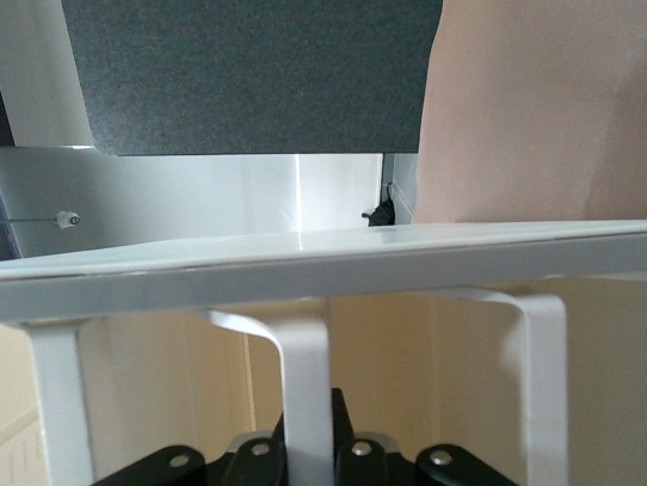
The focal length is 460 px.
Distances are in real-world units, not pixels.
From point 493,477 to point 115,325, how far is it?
0.118 metres

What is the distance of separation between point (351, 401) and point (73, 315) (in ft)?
0.770

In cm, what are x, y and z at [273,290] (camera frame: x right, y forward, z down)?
(-1.3, 12.0, 1.2)

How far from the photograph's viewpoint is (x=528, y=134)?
313 mm

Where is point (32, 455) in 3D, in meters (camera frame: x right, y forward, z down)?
(-0.133, 0.215, 0.097)

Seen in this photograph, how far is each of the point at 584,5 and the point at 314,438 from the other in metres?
0.268

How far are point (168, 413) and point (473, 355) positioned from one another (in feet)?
0.439

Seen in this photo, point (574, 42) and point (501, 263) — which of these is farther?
point (574, 42)

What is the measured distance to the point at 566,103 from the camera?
0.881 ft

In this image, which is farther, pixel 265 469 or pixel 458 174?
pixel 458 174

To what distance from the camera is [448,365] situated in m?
0.263

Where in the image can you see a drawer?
(441, 382)

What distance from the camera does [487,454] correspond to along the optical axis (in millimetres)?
175

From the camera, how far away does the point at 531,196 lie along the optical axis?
0.309 meters

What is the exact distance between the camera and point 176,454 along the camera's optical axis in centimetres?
11.3

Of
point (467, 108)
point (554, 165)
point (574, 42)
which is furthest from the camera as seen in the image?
point (467, 108)

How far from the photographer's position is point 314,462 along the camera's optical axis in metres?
0.117

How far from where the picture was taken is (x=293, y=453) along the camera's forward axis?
117 millimetres
